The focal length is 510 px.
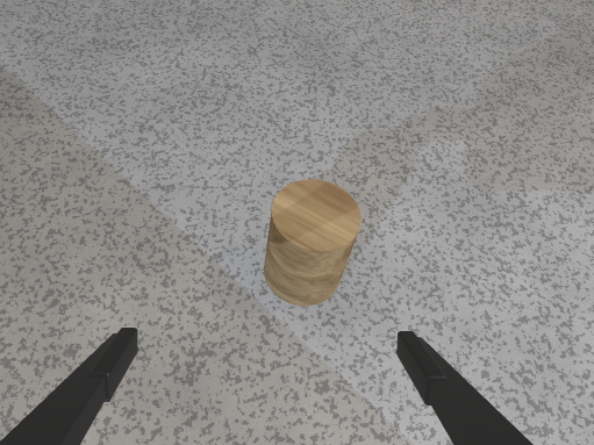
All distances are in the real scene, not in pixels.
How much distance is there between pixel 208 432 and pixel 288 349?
0.053 meters

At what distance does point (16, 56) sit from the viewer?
1.147 feet

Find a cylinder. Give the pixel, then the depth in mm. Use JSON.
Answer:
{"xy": [309, 241], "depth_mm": 224}

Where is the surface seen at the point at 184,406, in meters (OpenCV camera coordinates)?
(-0.050, 0.081, 0.226)

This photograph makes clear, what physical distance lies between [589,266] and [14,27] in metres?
0.418

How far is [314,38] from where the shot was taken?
40.2cm

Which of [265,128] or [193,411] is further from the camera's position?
[265,128]

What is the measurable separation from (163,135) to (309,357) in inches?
6.61

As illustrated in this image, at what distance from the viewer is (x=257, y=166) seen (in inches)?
12.40

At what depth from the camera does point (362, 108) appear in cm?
35.9

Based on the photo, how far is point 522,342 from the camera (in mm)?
266

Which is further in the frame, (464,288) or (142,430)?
(464,288)

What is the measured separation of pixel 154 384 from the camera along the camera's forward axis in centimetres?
23.0

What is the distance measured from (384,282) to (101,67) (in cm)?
24.4

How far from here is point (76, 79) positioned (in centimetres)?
34.3

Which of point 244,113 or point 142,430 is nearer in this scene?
point 142,430

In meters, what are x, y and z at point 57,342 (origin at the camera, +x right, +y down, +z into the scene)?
(-0.112, 0.056, 0.235)

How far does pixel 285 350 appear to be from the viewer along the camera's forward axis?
9.72 inches
